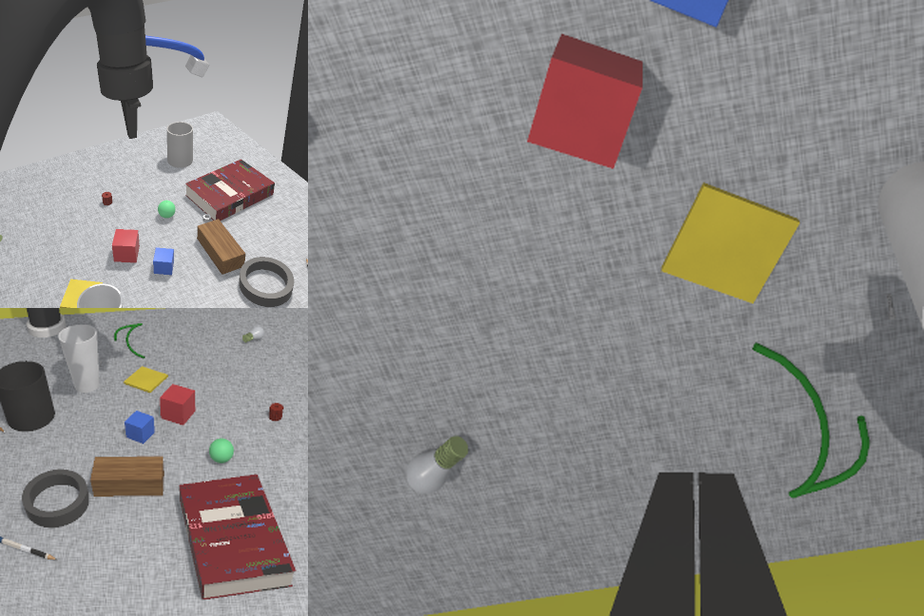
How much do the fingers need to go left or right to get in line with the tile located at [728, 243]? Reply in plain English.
27mm right, more or less.
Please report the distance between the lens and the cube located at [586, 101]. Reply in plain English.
About 366mm from the camera.
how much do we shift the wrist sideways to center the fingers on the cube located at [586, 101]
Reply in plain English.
About 51mm left.
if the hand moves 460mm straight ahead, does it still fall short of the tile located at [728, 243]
No
